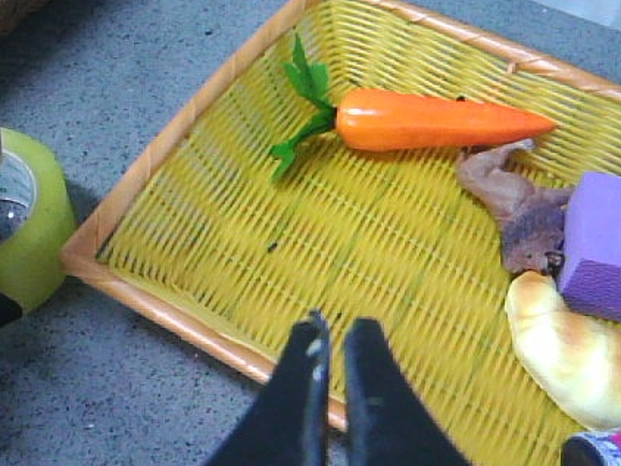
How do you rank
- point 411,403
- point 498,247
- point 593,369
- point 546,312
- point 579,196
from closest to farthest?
point 411,403
point 593,369
point 546,312
point 579,196
point 498,247

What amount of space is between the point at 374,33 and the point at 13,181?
0.256 meters

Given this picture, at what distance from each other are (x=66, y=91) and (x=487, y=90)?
11.58 inches

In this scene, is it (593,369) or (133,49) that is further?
(133,49)

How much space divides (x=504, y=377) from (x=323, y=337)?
1.038 feet

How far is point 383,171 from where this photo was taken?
0.479m

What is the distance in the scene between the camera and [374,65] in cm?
50.9

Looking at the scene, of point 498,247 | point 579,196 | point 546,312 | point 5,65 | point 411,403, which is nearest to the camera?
point 411,403

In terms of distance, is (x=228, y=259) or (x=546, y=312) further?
(x=228, y=259)

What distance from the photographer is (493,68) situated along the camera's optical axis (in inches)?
18.62

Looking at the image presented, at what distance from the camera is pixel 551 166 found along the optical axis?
18.93 inches

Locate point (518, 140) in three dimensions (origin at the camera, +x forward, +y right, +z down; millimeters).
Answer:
(463, 136, -60)

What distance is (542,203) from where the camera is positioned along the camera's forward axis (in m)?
0.432

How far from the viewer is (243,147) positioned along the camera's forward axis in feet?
1.497

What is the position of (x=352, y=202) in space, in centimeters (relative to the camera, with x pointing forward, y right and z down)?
(46.1, 2.7, -2.0)

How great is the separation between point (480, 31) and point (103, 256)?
28.2 centimetres

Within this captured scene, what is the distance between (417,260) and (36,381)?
222 mm

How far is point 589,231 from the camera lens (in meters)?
0.390

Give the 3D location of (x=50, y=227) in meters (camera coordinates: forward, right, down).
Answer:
(0.393, -0.139, -0.004)

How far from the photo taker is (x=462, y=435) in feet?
1.243

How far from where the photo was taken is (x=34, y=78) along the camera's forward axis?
0.516 meters

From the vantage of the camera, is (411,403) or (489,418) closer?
(411,403)

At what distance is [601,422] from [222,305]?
0.206m
